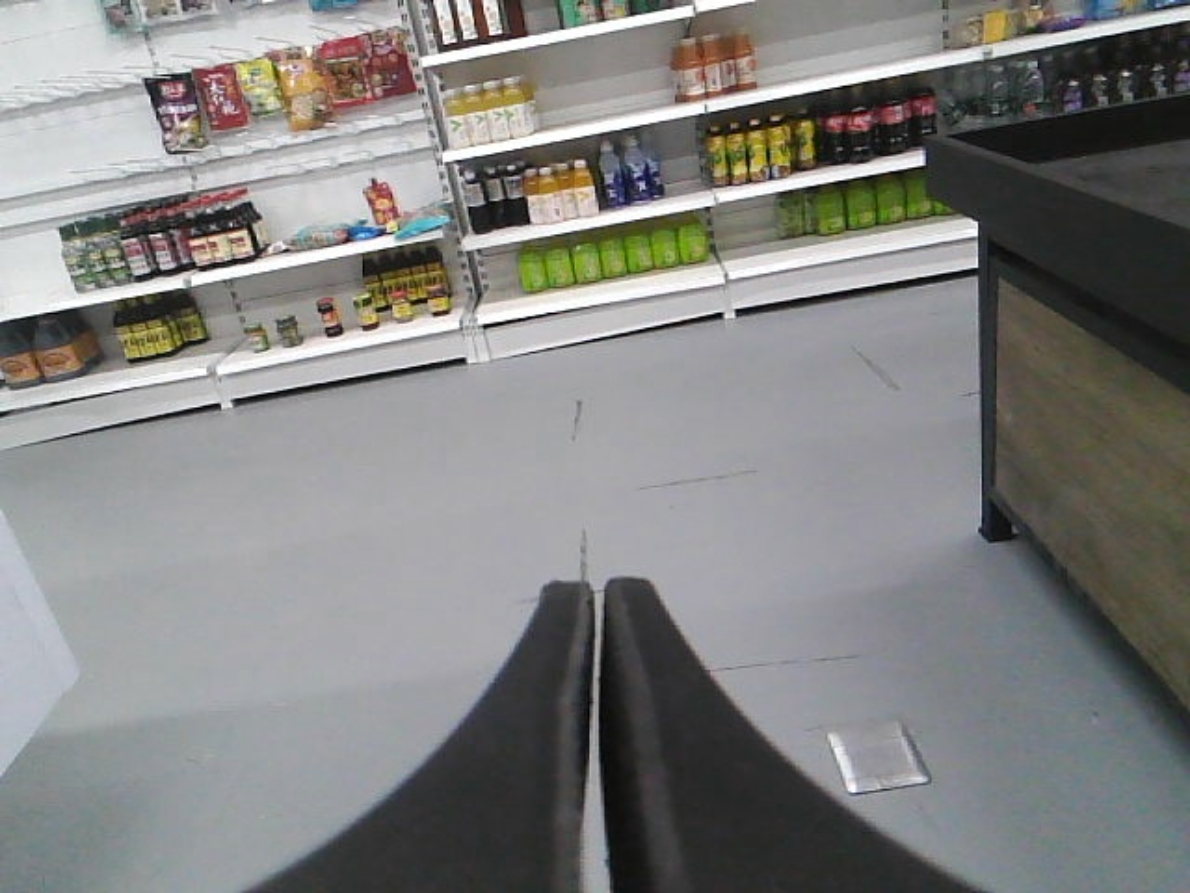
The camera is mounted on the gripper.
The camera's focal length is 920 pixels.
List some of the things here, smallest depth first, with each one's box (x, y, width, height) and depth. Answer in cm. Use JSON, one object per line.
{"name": "black and wooden counter", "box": [928, 95, 262, 612], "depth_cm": 107.6}
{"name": "orange bottle", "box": [671, 37, 36, 65], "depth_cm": 309.4}
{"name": "white metal shelf", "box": [714, 149, 212, 56], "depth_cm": 310.6}
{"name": "white metal shelf", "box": [443, 102, 262, 62], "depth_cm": 310.8}
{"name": "orange bottle", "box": [731, 30, 26, 61], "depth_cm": 310.9}
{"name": "yellow bottle", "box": [537, 167, 28, 56], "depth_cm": 314.5}
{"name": "white metal shelf", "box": [461, 184, 253, 67], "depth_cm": 320.7}
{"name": "snack bag", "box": [145, 73, 63, 81], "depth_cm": 324.8}
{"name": "snack bag", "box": [193, 63, 58, 69], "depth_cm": 327.9}
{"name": "white metal shelf", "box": [720, 216, 258, 65], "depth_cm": 328.3}
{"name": "green bottle", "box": [876, 173, 30, 52], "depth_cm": 329.2}
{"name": "small jar", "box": [316, 298, 28, 39], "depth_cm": 330.8}
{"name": "green bottle", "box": [846, 179, 32, 52], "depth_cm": 332.7}
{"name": "green bottle", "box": [814, 184, 34, 52], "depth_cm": 333.0}
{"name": "white metal shelf", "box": [476, 262, 249, 64], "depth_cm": 333.4}
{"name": "green bottle", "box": [599, 234, 29, 45], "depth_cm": 335.0}
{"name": "green bottle", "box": [519, 246, 31, 48], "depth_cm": 335.5}
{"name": "small jar", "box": [244, 322, 26, 31], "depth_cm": 335.8}
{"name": "white metal shelf", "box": [0, 342, 234, 71], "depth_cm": 342.5}

